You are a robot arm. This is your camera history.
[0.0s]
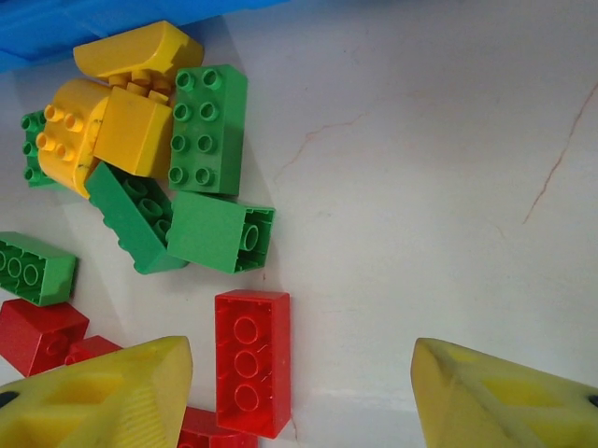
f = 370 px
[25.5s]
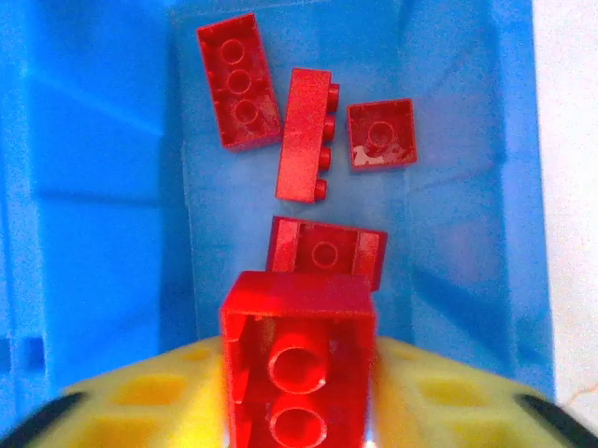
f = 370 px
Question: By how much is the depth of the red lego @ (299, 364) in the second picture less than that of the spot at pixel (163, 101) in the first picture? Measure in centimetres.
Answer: 10.4 cm.

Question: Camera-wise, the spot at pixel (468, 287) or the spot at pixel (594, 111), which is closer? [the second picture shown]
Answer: The spot at pixel (468, 287).

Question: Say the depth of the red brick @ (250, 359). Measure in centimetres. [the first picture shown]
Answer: About 17.3 cm.

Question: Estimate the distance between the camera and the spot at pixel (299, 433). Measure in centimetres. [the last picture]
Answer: About 8.8 cm.

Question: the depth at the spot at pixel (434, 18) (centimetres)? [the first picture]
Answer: About 16.2 cm.

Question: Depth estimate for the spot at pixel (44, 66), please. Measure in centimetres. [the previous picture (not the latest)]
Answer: About 25.4 cm.

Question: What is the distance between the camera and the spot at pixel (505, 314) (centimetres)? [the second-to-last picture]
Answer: About 15.2 cm.

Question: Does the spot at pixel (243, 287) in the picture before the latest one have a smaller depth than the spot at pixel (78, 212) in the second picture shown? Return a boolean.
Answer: False

